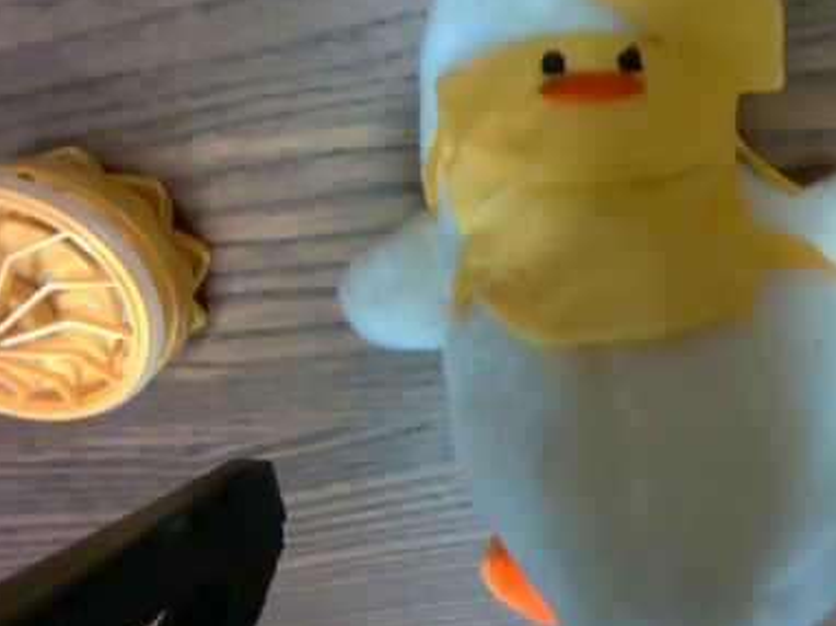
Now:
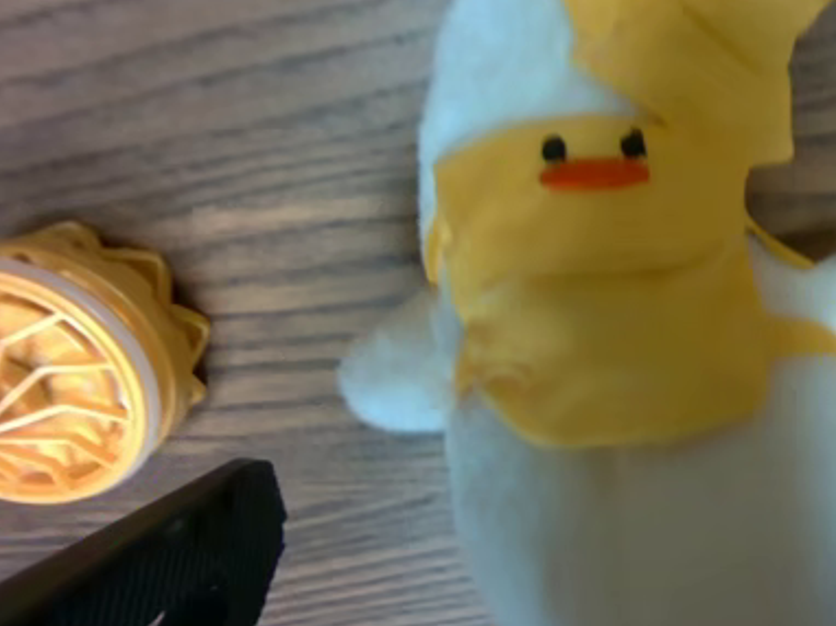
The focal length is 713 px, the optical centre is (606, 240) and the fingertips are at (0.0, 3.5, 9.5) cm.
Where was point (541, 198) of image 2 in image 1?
[540, 108]
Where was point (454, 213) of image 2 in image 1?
[455, 126]
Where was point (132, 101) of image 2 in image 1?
[132, 26]
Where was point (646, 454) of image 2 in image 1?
[639, 349]
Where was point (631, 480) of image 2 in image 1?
[624, 374]
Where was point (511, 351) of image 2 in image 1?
[509, 257]
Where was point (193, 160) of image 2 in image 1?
[193, 87]
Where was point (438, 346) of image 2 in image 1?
[437, 265]
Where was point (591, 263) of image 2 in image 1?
[589, 172]
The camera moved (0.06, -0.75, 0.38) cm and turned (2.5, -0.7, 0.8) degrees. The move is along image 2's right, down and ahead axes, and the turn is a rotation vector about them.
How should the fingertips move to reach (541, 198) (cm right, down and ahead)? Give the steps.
Same point in image 1: (540, 108)
Lens distortion: small
Without the rotation = (540, 108) rotated by (-2.5, 0.7, -0.8) degrees = (548, 141)
Shift in y = 141 − 198 = -57 px
Pixels from centre = 141 − 240 = -99 px
Depth = (focal length × move down − pixels from centre × move ahead) ÷ shift = (713 × (-0.75) − (-99) × 0.38) ÷ (-57) = (-534.75 − (-37.62)) ÷ (-57) = -497.13 ÷ (-57) = 8.7 cm
Right of the camera = (x − centre x) × depth ÷ focal length = (541 − 606) × 8.7 ÷ 713 = -0.8 cm
Down from the camera = (y − centre y) × depth ÷ focal length = (198 − 240) × 8.7 ÷ 713 = -0.5 cm
Offset = (right, down, depth) − fingertips = (-0.8, -0.5, 8.7) − (0.0, 3.5, 9.5) = (-0.8, -4.0, -0.8) cm
Between the fingers? no
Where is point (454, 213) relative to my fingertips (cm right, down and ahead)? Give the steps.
Same point in image 1: (455, 126)
Lens distortion: small
Without the rotation = (455, 126) rotated by (-2.5, 0.7, -0.8) degrees = (464, 160)
Shift in y = 160 − 213 = -53 px
Pixels from centre = 160 − 240 = -80 px
Depth = (focal length × move down − pixels from centre × move ahead) ÷ shift = (713 × (-0.75) − (-80) × 0.38) ÷ (-53) = (-534.75 − (-30.4)) ÷ (-53) = -504.35 ÷ (-53) = 9.5 cm
Right of the camera = (x − centre x) × depth ÷ focal length = (454 − 606) × 9.5 ÷ 713 = -2.0 cm
Down from the camera = (y − centre y) × depth ÷ focal length = (213 − 240) × 9.5 ÷ 713 = -0.4 cm
Offset = (right, down, depth) − fingertips = (-2.0, -0.4, 9.5) − (0.0, 3.5, 9.5) = (-2.0, -3.9, 0.0) cm
Between the fingers? no
